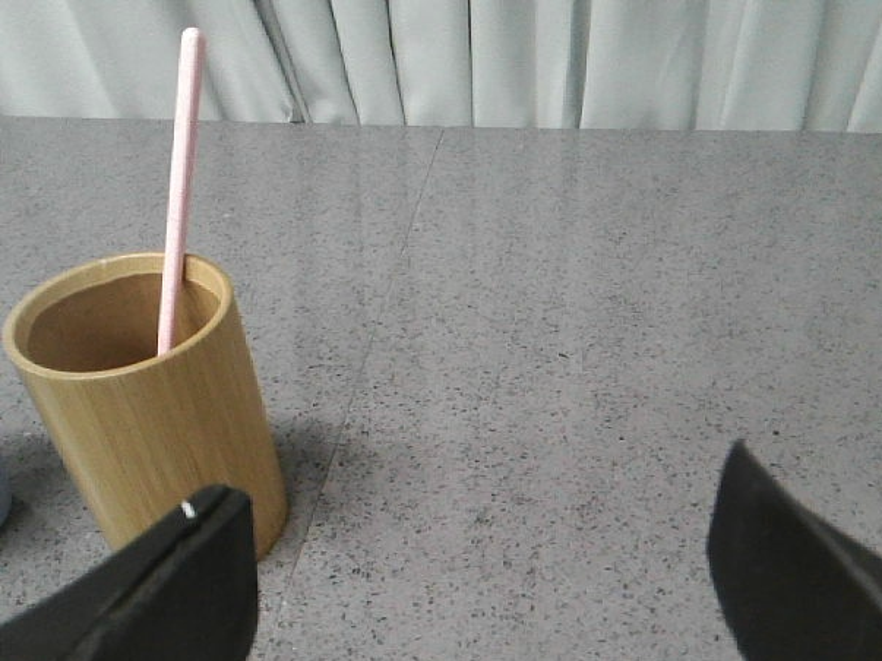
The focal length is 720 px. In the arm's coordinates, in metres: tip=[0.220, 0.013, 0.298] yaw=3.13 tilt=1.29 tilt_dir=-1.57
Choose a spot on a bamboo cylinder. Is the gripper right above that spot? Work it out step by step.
Bamboo cylinder: pixel (148, 427)
Where the gripper would land: below the image
Offset right in the image ≈ -0.124 m
Offset up in the image ≈ 0.117 m
Image right, in the arm's axes = (cos(yaw), sin(yaw)) = (cos(3.13), sin(3.13)) = (-1.000, 0.012)
Image up, in the arm's axes = (-sin(yaw), cos(yaw)) = (-0.012, -1.000)
Move = offset right × image right + offset up × image up = -0.124 × (-1.000, 0.012) + 0.117 × (-0.012, -1.000) = (0.123, -0.118) m
New position = tip + move = (0.220, 0.013) + (0.123, -0.118) = (0.343, -0.105) m
Distance to move = √(0.123² + (-0.118)²) = 0.170 m
Lined up (within 0.02 m)? 0.170 ≥ 0.02, so no
